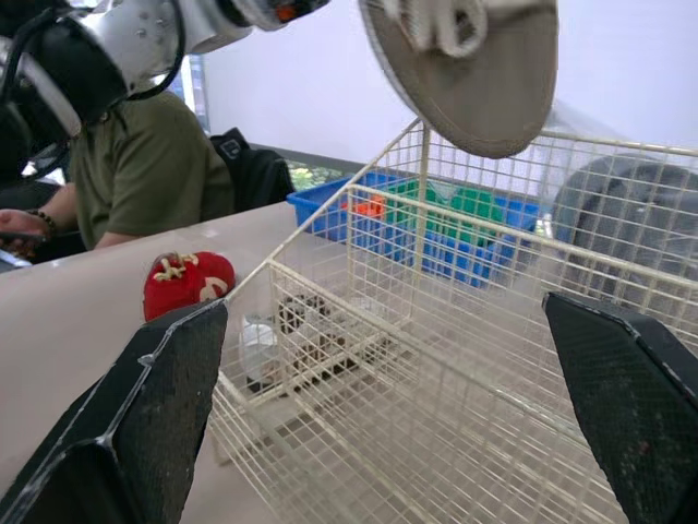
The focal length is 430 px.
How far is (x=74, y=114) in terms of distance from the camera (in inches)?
10.09

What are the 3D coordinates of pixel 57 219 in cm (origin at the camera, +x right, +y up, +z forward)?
(-68.0, 10.3, 99.5)

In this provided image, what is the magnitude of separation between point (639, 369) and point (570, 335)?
0.90 inches

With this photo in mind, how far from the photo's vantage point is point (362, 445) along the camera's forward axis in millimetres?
305

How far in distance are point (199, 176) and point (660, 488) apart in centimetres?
92.8

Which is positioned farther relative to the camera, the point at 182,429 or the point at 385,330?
the point at 385,330

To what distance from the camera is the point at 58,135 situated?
0.830 ft

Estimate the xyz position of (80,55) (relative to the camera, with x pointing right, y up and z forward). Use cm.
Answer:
(-15.7, 12.3, 24.9)

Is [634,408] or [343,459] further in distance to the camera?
[343,459]

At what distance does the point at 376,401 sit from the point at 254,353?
4.32 inches

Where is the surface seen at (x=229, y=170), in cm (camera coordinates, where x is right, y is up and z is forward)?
(-27.3, 21.5, 98.6)

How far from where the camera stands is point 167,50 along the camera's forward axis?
27.6cm

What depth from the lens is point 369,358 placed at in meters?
0.392

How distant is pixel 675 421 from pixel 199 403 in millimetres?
80

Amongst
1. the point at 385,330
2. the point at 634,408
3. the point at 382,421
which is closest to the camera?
the point at 634,408

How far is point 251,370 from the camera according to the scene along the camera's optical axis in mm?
365

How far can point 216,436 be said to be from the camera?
31.0 cm

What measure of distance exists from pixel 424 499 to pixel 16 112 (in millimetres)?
328

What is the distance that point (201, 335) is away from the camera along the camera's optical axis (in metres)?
0.085

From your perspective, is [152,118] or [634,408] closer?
[634,408]

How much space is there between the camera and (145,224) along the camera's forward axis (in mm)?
856

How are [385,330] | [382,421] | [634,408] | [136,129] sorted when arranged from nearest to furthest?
[634,408]
[385,330]
[382,421]
[136,129]

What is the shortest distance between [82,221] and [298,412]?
2.883 ft
